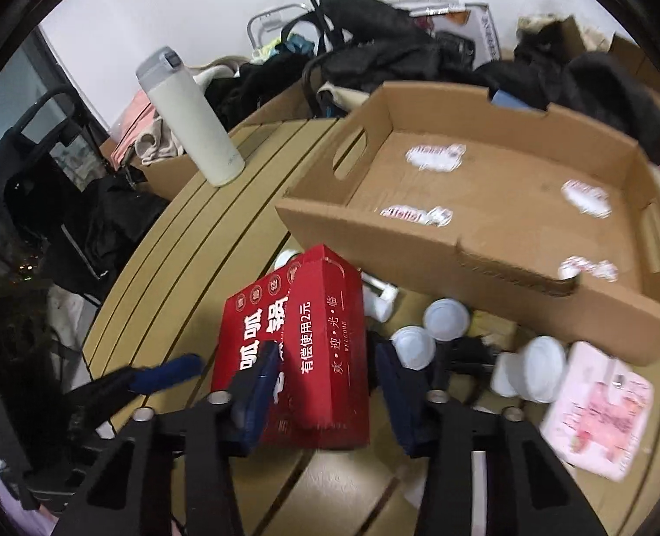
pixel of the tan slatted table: (168, 265)
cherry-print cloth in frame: no
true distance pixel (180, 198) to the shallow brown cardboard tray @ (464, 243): 42.9 cm
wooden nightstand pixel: not in view
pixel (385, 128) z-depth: 27.9 cm
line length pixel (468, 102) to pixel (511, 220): 13.9 cm
